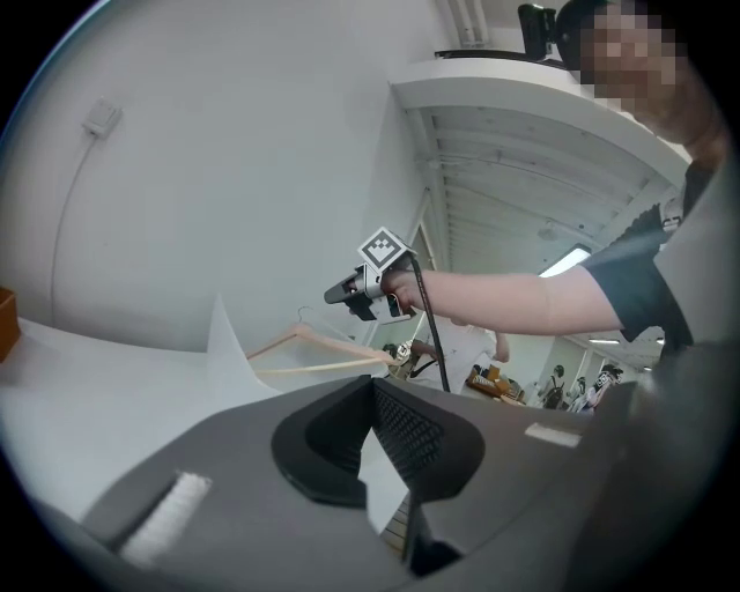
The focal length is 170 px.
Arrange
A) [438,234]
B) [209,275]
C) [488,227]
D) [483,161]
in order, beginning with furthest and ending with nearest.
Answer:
[438,234] → [488,227] → [483,161] → [209,275]

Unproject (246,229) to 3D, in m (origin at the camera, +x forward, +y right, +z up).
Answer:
(0.535, -0.452, 0.235)

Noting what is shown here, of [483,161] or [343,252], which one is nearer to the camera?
[343,252]

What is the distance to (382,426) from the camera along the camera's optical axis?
92mm

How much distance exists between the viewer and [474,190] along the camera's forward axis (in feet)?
5.880

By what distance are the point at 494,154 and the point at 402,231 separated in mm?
1224

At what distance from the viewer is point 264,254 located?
631 millimetres

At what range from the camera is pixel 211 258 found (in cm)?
45.9

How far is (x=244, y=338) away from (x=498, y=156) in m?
2.391

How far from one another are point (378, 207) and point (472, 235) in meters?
2.340

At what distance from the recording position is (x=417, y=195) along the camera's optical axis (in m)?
1.772

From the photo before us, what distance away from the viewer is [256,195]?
1.689 feet

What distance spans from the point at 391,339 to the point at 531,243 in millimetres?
2929

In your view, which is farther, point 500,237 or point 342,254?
point 500,237

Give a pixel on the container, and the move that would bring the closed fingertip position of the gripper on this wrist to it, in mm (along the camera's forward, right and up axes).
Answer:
(227, 346), offset (100, -221, -24)

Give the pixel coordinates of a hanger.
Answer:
(312, 346)

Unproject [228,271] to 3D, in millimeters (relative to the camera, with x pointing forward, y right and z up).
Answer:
(526, -517, 83)

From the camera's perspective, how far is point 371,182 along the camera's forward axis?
103.7cm

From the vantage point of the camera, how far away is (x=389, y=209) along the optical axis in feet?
4.448
